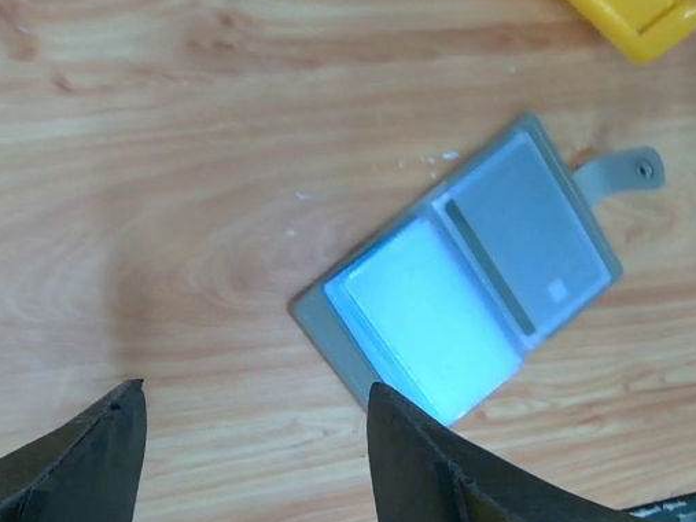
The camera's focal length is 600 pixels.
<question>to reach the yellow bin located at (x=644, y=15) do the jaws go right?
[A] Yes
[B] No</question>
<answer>[A]</answer>
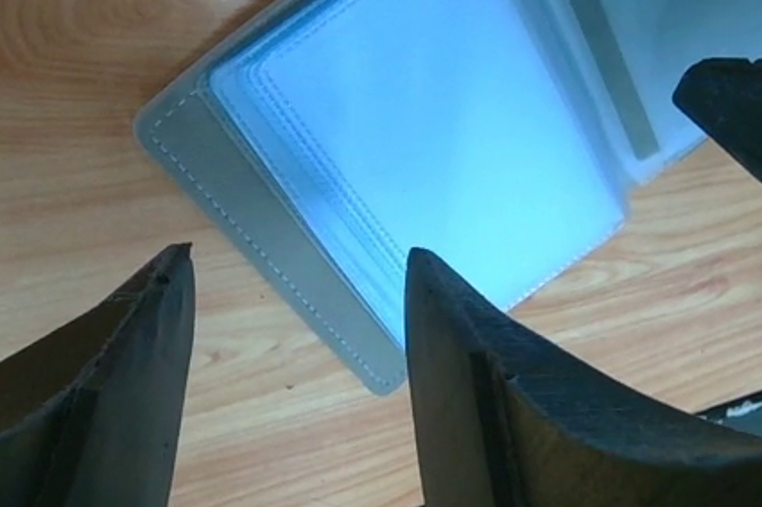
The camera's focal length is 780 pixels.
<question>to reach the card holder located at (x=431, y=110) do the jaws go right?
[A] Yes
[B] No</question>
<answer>[A]</answer>
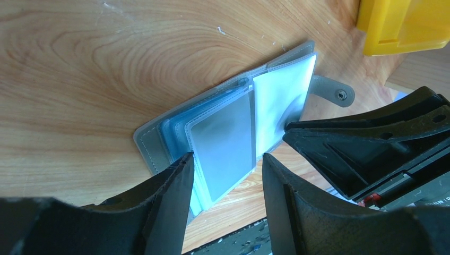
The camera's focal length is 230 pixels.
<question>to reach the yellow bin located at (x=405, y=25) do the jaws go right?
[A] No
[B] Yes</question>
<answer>[B]</answer>
